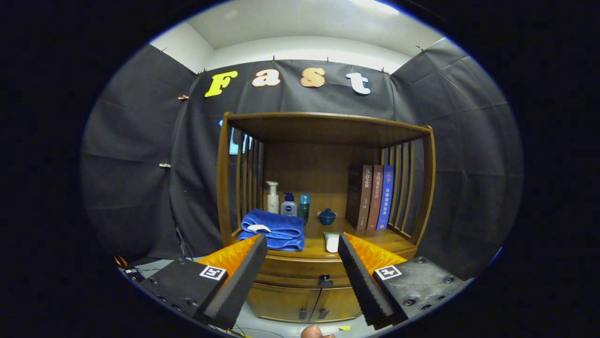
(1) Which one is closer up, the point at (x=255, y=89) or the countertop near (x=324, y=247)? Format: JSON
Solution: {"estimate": "countertop near (x=324, y=247)"}
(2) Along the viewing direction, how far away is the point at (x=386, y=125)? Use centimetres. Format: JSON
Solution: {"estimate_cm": 31.4}
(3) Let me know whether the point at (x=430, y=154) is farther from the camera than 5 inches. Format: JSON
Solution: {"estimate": true}
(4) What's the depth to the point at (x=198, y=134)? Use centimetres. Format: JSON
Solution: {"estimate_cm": 93.5}
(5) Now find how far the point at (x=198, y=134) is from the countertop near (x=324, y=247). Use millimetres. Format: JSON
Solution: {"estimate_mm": 1178}
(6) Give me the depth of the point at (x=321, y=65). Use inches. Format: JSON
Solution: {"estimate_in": 39.0}
